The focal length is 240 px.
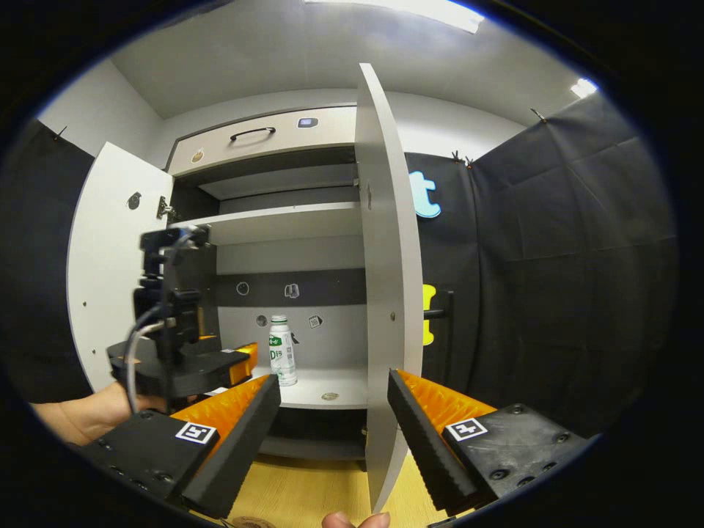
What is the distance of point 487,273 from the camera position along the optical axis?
96.7 cm

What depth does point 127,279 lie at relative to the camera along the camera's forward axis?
0.303m

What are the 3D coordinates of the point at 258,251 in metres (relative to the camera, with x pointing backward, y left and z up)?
(-0.725, 0.305, 0.046)

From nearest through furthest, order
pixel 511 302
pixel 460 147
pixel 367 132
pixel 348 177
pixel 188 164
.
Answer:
pixel 367 132 < pixel 188 164 < pixel 348 177 < pixel 511 302 < pixel 460 147

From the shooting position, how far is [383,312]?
246 millimetres

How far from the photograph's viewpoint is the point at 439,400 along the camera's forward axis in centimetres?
9.5

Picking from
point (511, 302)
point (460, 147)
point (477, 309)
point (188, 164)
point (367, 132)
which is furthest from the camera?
point (460, 147)

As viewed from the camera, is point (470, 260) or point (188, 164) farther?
point (470, 260)

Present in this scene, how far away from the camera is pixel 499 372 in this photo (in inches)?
30.95

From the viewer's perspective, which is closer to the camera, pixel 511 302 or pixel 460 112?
pixel 511 302

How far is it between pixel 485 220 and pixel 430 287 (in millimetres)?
468

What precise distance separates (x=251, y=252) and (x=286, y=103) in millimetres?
2052

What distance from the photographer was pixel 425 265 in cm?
101.2

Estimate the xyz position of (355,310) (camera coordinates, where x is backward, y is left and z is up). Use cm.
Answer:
(-71.5, -1.2, -16.4)

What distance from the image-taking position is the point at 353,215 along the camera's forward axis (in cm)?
50.9

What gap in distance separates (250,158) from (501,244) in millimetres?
1012

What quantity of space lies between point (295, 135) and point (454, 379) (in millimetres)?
1247

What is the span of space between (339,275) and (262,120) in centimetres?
56.2

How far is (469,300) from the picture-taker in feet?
3.264

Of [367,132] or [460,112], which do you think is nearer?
[367,132]

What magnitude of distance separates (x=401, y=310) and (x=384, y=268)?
0.239ft

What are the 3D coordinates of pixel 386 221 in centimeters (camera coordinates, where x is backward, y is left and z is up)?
(-21.4, -3.3, 4.4)

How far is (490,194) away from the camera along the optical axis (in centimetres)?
95.9
